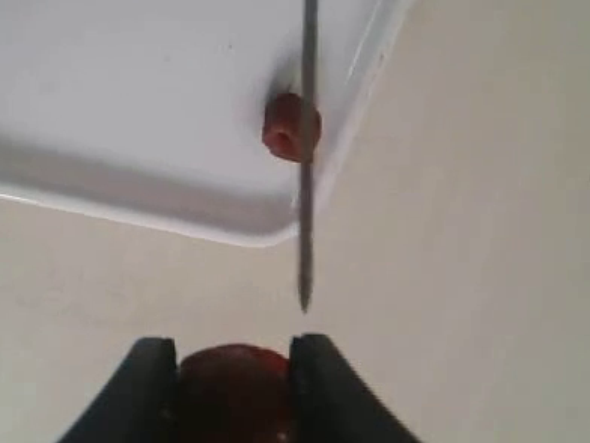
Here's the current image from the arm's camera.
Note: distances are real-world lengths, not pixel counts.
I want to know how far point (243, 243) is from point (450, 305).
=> It comes to 141 mm.
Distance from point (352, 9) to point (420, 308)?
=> Roughly 168 mm in a straight line.
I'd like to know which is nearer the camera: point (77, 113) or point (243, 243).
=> Point (77, 113) is closer to the camera.
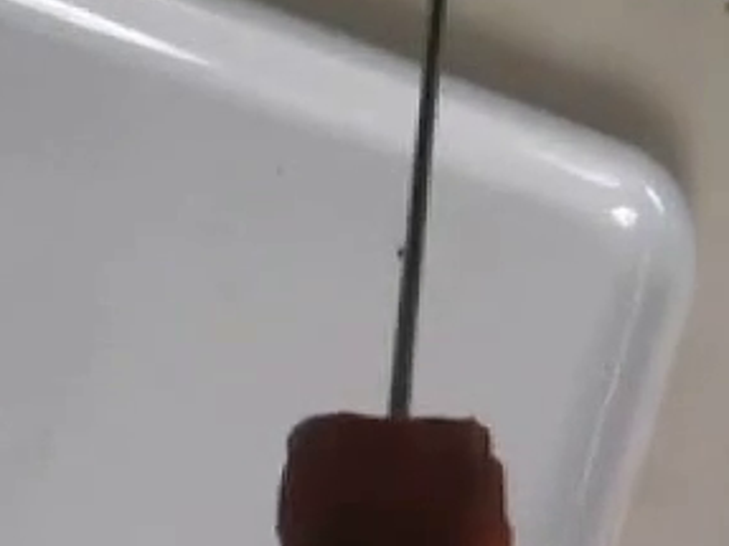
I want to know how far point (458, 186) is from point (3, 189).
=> It comes to 104 mm.
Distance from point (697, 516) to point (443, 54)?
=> Roughly 142 mm in a straight line.
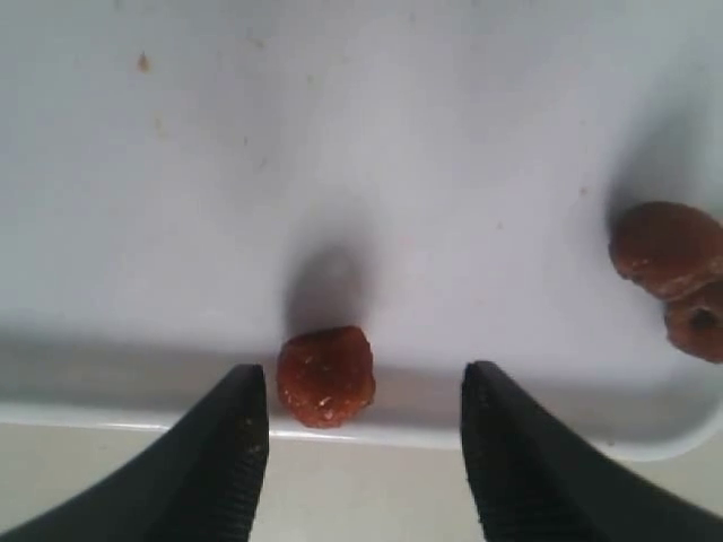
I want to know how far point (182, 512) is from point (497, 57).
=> It comes to 123 mm.
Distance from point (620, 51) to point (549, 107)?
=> Roughly 23 mm in a straight line.
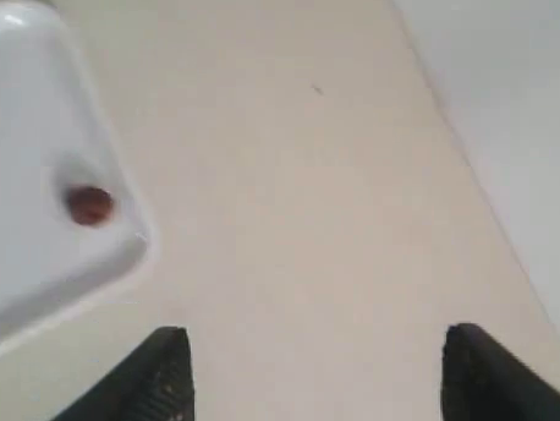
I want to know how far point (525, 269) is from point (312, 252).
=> It comes to 237 mm.
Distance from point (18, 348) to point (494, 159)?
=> Roughly 398 mm in a straight line.
